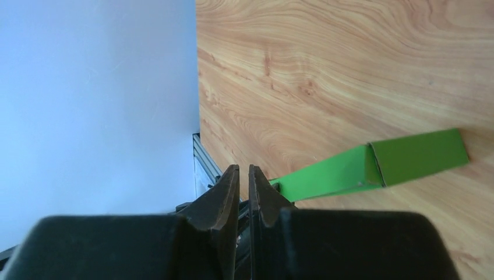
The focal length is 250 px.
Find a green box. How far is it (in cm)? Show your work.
Position in the image: (383, 163)
Edge pixels: (364, 144), (373, 188)
Apparent size = √((373 − 364)² + (188 − 144)²) = 45 px
Real size ≈ 2.4 cm
Distance = focal length × real size ÷ apparent size = 250 × 2.4 ÷ 45 = 13.3 cm
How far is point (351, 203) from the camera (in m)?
0.26
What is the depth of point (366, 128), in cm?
22.4
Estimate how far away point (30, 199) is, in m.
0.64
